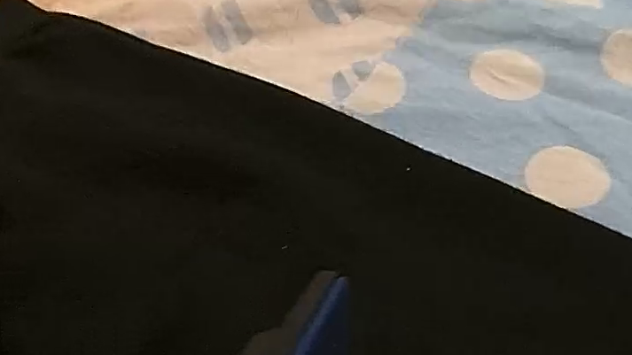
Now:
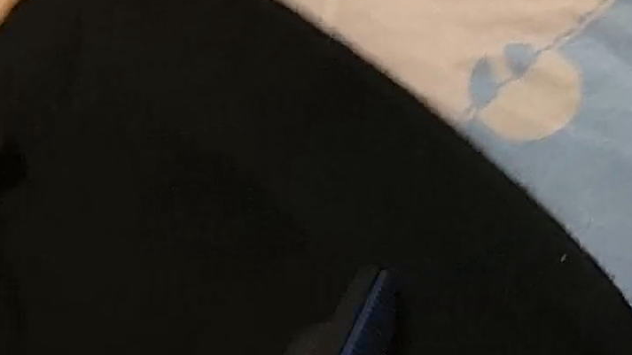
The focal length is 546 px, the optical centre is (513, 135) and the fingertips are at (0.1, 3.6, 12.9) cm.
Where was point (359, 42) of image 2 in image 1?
[247, 77]
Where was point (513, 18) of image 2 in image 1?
[352, 47]
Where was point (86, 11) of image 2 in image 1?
out of view
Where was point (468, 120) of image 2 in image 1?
[336, 109]
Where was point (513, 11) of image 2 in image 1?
[352, 43]
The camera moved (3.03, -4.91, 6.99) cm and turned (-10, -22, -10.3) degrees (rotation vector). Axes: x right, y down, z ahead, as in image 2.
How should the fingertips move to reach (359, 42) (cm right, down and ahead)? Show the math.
Match in image 1: (247, 77)
Lens distortion: too large to triangulate
Depth by eye ≈ 16.7 cm
Right of the camera ≈ -4.9 cm
Down from the camera ≈ -3.0 cm
From the fingertips = (right, down, depth) − fingertips = (-4.9, -3.0, 16.7) − (0.1, 3.6, 12.9) = (-5.0, -6.6, 3.8) cm
If I closed now, would that point be between the fingertips? no
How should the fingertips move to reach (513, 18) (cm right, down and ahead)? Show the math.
Match in image 1: (352, 47)
Lens distortion: too large to triangulate
Depth by eye ≈ 16.1 cm
Right of the camera = (x − centre x) × depth / focal length = (513 − 513) × 16.1 / 546 = 0.0 cm
Down from the camera = (y − centre y) × depth / focal length = (18 − 135) × 16.1 / 546 = -3.5 cm
From the fingertips = (right, down, depth) − fingertips = (0.0, -3.5, 16.1) − (0.1, 3.6, 12.9) = (-0.1, -7.1, 3.2) cm
If I closed now, would that point be between the fingertips? no
